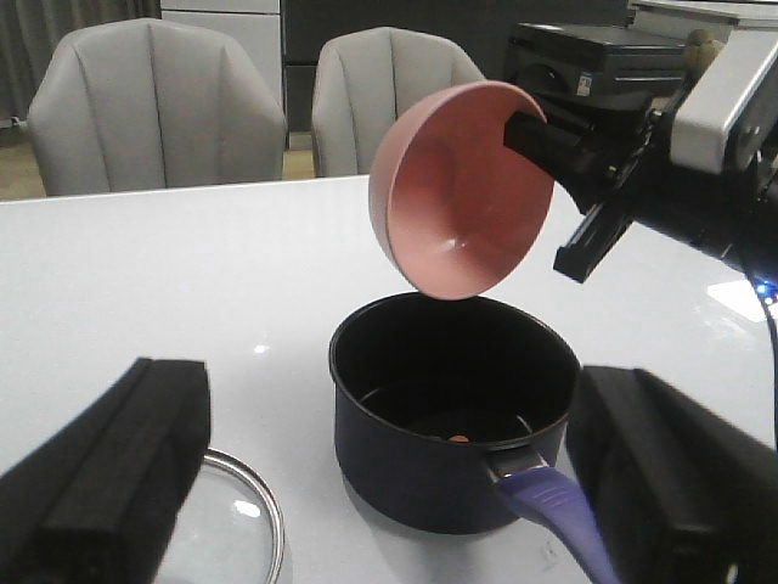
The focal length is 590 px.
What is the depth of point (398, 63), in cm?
142.9
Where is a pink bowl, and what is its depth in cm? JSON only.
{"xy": [460, 203], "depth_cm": 40.6}
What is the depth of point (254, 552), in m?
0.363
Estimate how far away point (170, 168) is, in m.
1.324
